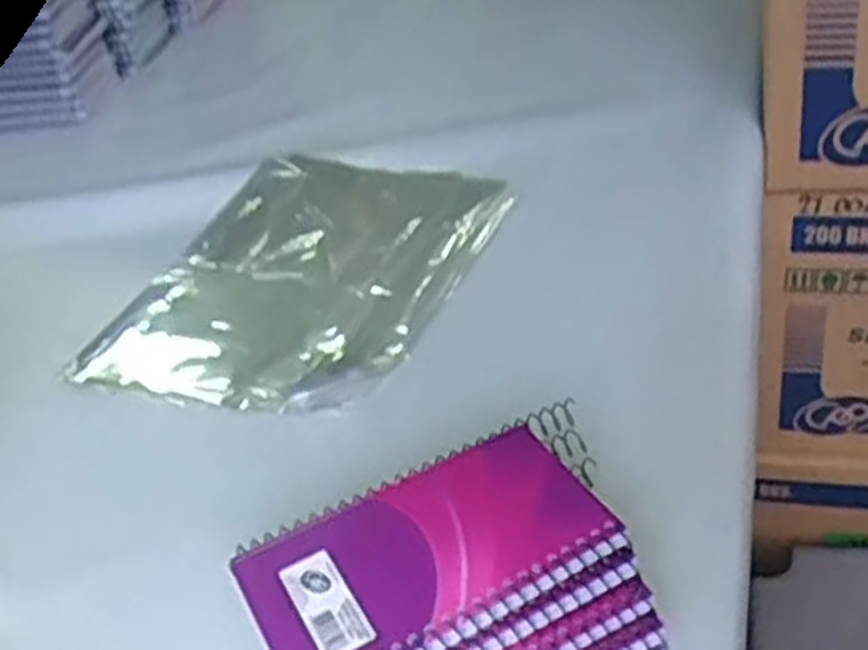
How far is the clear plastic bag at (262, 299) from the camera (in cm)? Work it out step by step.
Opposite edges: (64, 377), (513, 198)
Real size ≈ 32.2 cm
Size in pixels = sqrt((513 - 64)^2 + (377 - 198)^2) = 483 px
Focal length ≈ 1010 px
Distance = focal length * real size / size in pixels = 1010 * 32.2 / 483 = 67.3 cm
